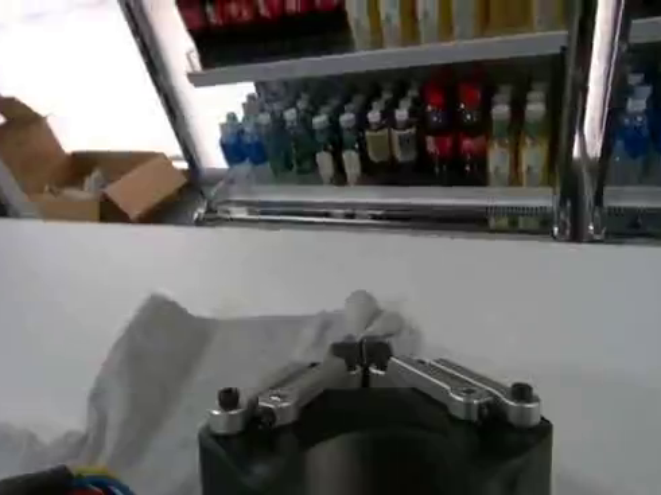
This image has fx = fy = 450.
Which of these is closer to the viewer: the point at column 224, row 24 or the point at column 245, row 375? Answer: The point at column 245, row 375.
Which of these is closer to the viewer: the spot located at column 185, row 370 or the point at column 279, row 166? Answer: The spot located at column 185, row 370.
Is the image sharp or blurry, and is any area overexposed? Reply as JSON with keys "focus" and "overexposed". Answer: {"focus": "blurry", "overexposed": true}
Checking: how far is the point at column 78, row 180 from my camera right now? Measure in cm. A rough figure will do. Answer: 256 centimetres.
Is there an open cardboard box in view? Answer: Yes, an open cardboard box is at the left.
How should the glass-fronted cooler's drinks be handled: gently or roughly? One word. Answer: Gently
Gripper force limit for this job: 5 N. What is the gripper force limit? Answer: 5 N
